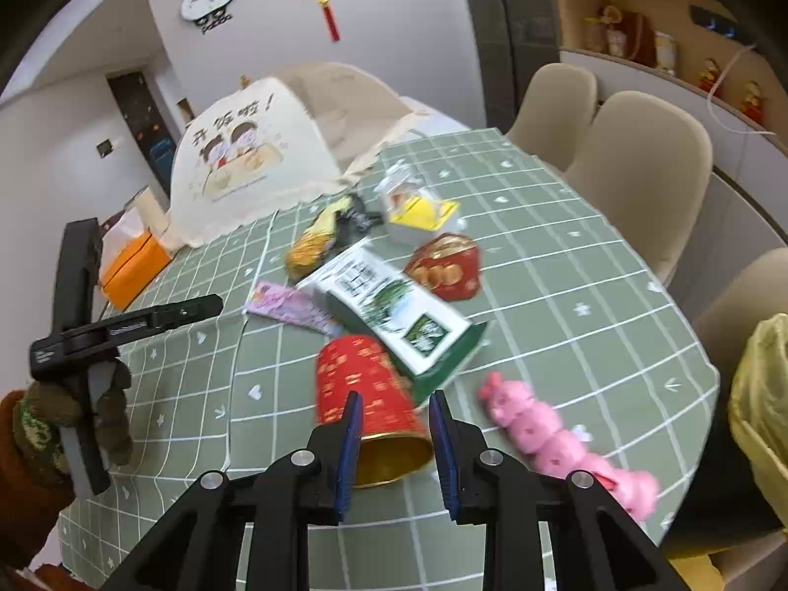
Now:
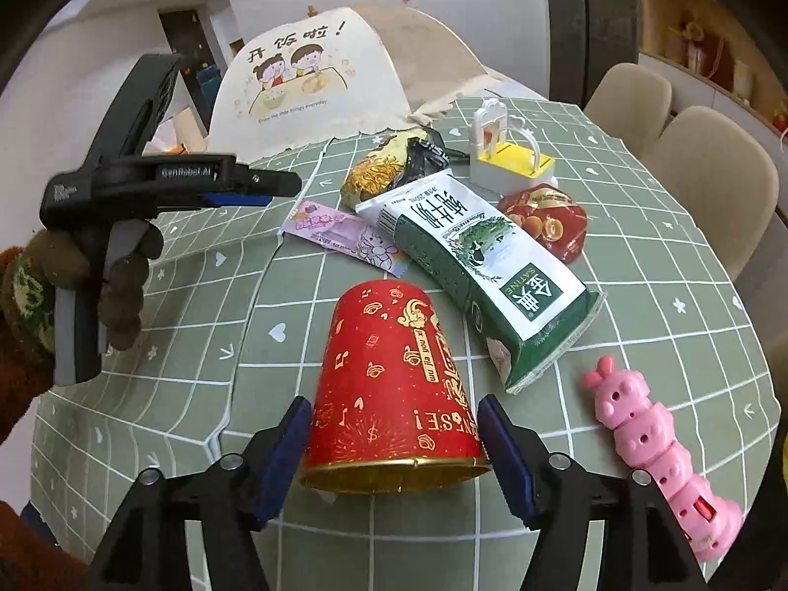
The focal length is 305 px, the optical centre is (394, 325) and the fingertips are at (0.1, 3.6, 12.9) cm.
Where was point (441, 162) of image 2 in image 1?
[363, 228]
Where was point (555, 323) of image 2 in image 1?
[445, 356]
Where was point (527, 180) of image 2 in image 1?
[430, 232]
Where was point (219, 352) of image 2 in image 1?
[214, 413]
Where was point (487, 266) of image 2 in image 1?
[392, 322]
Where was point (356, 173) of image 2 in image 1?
[292, 252]
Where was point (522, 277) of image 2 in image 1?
[417, 325]
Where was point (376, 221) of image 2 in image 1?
[312, 295]
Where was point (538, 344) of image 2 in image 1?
[432, 375]
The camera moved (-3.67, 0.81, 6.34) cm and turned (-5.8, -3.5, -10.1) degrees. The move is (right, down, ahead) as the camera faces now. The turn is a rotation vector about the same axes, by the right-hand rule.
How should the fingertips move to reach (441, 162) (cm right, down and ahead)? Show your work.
In image 1: (363, 228)
Lens distortion: too large to triangulate
Depth ≈ 25.9 cm
Right of the camera ≈ 4.5 cm
Down from the camera ≈ -15.5 cm
Offset = (right, down, depth) − fingertips = (4.5, -15.5, 25.9) − (0.1, 3.6, 12.9) = (4.4, -19.1, 13.0) cm
Between the fingers? no
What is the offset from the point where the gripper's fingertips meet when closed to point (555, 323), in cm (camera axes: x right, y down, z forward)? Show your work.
In image 1: (445, 356)
Lens distortion: too large to triangulate
Depth ≈ 13.5 cm
Right of the camera ≈ 7.9 cm
Down from the camera ≈ -0.1 cm
Offset = (right, down, depth) − fingertips = (7.9, -0.1, 13.5) − (0.1, 3.6, 12.9) = (7.8, -3.7, 0.6) cm
Between the fingers? no
